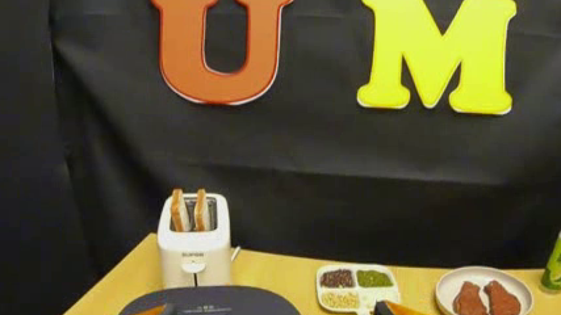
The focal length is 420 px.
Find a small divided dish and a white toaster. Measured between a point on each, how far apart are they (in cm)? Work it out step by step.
Small divided dish: at (356, 288), depth ≈ 73.0 cm
White toaster: at (195, 250), depth ≈ 60.8 cm
Offset across the image ≈ 29.6 cm
Depth offset = 73.0 - 60.8 = 12.2 cm
Total distance = √(offset across the image² + depth offset²) = √(29.6² + 12.2²) = 32.0 cm
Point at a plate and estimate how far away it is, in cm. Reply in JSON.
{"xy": [485, 299], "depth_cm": 67.6}
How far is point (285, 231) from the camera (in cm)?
94.8
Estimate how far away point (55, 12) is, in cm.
88.1
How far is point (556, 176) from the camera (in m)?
0.827
